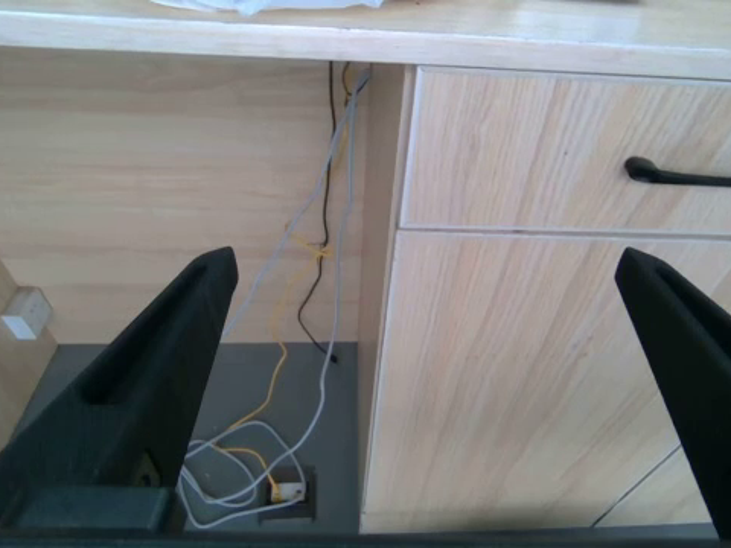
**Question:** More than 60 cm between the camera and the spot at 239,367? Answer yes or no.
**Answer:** yes

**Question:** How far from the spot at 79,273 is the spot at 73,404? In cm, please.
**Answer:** That's roughly 113.7 cm.

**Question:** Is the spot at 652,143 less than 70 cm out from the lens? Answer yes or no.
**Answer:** yes

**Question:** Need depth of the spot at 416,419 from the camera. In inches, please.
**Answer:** Approximately 23.9 in.

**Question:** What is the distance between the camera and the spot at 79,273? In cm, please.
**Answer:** Depth: 107.4 cm.

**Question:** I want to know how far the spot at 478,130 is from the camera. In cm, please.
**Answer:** Maybe 31.7 cm.

